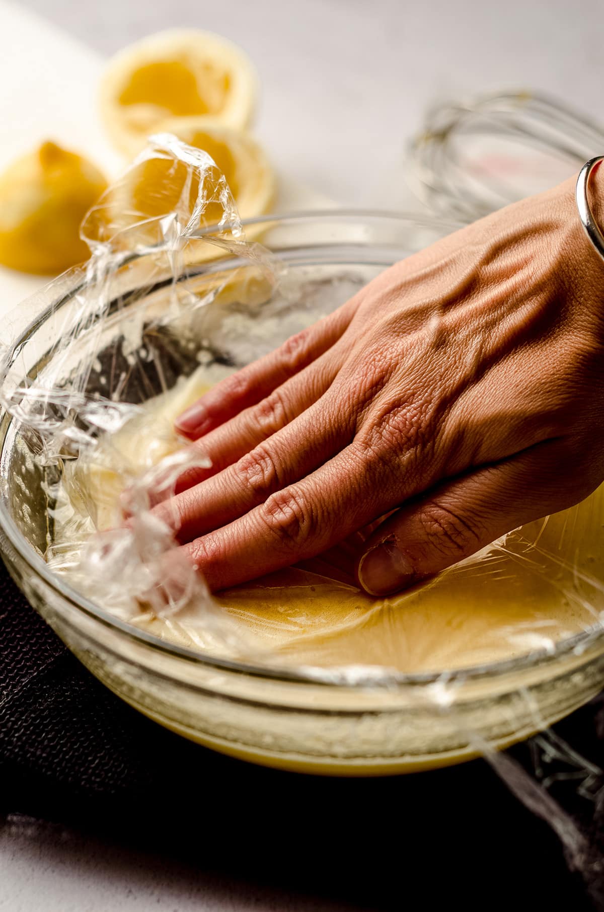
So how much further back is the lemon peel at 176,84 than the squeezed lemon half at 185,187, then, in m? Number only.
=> 0.175
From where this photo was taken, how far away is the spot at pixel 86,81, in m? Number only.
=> 0.576
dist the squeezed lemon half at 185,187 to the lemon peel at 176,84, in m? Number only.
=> 0.194
